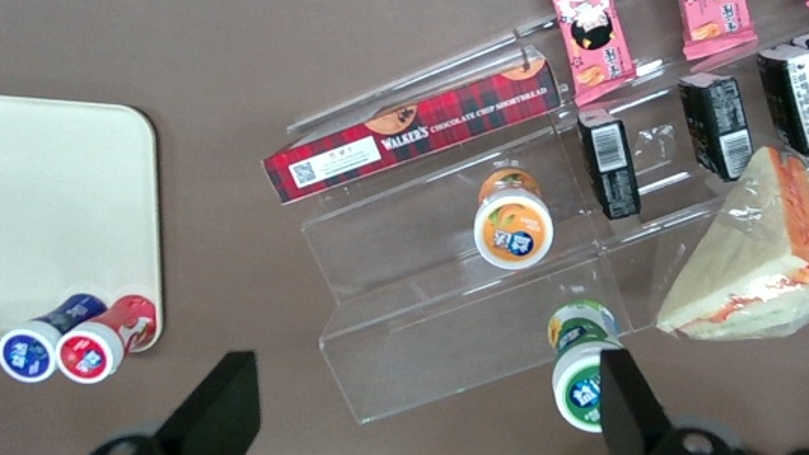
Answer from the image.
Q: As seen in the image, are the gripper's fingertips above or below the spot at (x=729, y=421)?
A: above
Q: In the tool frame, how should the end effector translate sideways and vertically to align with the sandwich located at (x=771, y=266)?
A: 176 mm right, then 30 mm down
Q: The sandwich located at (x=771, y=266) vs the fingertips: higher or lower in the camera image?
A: higher
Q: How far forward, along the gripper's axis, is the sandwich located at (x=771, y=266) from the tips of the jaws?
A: 166 mm
